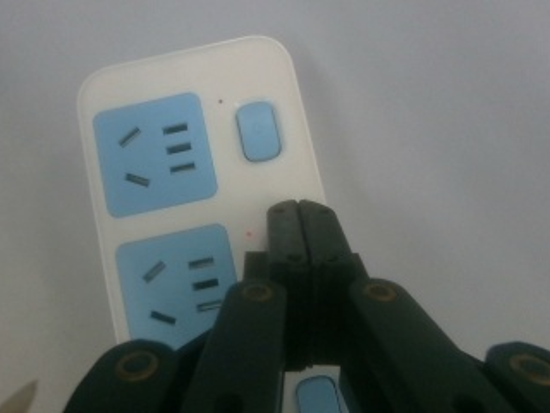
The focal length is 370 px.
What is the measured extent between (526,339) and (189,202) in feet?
0.432

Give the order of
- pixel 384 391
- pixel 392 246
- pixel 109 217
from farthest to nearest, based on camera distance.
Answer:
pixel 392 246, pixel 109 217, pixel 384 391

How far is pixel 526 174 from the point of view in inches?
5.70

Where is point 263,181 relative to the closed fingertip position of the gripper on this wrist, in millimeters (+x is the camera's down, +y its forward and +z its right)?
(-14, 0, -9)

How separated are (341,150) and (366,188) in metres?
0.017

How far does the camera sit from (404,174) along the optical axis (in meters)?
0.144

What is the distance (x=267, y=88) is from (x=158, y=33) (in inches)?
2.46

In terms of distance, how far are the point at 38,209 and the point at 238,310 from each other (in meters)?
0.114

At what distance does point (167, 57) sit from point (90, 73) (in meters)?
0.048

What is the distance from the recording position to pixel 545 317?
0.141 metres

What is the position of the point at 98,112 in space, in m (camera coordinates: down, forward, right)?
(-0.029, 0.115, -0.055)

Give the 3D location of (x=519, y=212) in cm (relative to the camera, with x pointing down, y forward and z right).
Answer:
(0.2, 14.4, 9.3)

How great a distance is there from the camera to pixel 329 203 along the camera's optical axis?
0.142 m

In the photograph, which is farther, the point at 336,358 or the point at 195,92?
the point at 195,92

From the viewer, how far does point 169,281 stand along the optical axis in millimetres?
110

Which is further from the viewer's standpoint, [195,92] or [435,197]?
[435,197]

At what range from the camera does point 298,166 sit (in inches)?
4.47

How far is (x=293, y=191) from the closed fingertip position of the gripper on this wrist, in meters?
0.011

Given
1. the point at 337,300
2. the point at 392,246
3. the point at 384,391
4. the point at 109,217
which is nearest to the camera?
the point at 384,391

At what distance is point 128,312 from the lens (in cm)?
10.9

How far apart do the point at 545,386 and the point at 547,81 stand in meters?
0.139

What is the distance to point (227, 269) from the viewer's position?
0.110 m

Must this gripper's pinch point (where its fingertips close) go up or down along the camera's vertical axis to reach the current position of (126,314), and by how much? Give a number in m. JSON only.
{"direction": "down", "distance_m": 0.025}

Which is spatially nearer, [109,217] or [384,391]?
[384,391]

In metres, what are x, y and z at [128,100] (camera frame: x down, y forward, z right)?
(-0.033, 0.115, -0.046)

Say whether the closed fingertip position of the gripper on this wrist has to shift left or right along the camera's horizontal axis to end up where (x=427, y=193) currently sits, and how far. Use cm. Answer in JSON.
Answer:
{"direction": "right", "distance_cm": 5.2}

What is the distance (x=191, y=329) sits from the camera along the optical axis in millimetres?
109
